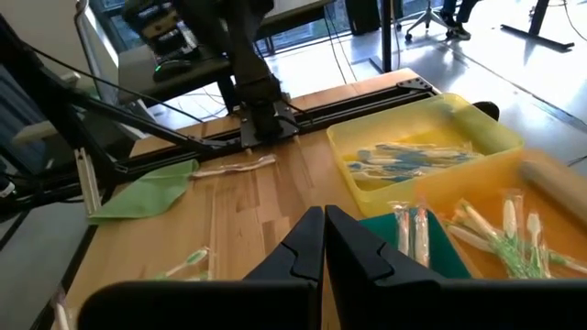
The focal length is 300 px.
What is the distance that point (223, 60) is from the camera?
969 mm

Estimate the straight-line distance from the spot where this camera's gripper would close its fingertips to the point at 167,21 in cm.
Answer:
27.5

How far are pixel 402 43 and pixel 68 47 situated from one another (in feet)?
10.51

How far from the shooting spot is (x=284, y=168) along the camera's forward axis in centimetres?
58.3

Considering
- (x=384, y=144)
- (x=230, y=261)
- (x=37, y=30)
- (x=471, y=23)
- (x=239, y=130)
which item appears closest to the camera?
(x=230, y=261)

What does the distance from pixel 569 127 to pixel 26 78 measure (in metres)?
2.37

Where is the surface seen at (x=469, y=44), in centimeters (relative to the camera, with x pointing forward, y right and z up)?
(283.6, 163.6, 116.2)

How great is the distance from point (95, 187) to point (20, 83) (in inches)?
8.38

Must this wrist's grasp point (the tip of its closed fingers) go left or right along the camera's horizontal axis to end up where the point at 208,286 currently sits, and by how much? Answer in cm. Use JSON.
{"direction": "left", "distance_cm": 2.1}

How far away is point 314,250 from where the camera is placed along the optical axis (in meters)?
0.07

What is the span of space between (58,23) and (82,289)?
2.96 metres

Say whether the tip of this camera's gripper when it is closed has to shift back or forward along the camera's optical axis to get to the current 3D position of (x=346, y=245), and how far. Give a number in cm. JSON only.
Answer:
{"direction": "back", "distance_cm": 3.6}

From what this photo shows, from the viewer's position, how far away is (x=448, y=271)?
1.061 feet

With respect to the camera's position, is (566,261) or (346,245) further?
(566,261)

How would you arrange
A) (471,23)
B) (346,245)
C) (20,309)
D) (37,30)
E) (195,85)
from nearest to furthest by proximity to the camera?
(346,245) → (195,85) → (20,309) → (37,30) → (471,23)

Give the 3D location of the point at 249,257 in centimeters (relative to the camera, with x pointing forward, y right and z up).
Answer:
(44.0, -7.5, -13.7)

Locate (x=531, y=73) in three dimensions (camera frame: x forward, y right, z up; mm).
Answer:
(2223, 1757, 690)

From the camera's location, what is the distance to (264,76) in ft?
1.88

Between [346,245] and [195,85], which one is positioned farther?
[195,85]

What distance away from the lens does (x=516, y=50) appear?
8.342 feet

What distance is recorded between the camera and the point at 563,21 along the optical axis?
2698mm

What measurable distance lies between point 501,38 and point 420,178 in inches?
126.20

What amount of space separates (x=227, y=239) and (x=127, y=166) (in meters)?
0.36

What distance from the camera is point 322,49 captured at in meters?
3.47

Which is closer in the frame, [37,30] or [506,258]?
[506,258]

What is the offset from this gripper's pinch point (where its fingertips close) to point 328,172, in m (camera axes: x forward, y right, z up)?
(0.440, 0.044, 0.004)

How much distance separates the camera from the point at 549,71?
2.20 metres
